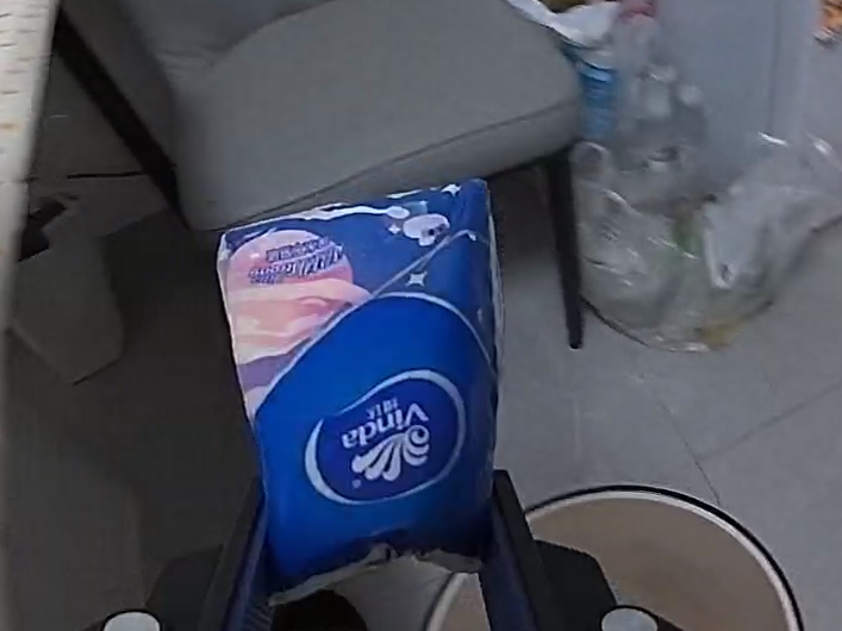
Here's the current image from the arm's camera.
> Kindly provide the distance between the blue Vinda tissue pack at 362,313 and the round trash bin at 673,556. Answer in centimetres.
44.9
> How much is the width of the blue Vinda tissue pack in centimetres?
4.0
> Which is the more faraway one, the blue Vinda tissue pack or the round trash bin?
round trash bin
